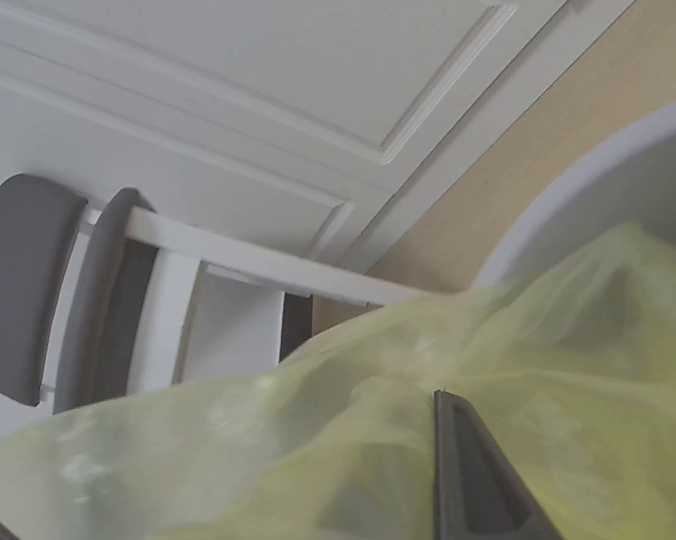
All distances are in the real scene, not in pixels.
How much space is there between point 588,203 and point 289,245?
63.1cm

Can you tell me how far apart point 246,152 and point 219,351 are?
0.58m

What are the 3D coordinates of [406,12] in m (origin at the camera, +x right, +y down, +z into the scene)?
(0.066, -0.294, 0.324)

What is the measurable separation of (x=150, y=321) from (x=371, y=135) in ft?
1.21

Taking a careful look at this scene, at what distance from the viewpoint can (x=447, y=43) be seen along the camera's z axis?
350 mm

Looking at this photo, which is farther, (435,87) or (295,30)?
(435,87)

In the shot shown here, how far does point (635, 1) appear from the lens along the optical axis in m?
0.25

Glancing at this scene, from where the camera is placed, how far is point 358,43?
1.188 ft

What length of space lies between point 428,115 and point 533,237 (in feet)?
1.28

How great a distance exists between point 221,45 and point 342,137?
208mm

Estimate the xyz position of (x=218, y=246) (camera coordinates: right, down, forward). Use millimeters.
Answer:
(-107, -19, 309)

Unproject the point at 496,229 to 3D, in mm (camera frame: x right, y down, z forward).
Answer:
(222, -54, 446)

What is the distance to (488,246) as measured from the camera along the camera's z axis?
1.495 feet

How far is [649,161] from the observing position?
79mm

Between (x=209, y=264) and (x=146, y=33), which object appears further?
(x=146, y=33)

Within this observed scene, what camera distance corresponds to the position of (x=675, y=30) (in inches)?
8.13

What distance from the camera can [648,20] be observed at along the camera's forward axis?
0.24m

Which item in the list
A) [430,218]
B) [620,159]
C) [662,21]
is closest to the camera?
[620,159]

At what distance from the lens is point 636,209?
95mm

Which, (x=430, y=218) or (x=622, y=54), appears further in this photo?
(x=430, y=218)

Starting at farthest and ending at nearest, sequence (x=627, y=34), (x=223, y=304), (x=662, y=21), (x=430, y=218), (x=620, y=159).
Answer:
(x=223, y=304) → (x=430, y=218) → (x=627, y=34) → (x=662, y=21) → (x=620, y=159)

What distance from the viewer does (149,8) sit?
1.070 ft

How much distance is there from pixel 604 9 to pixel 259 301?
1.03m
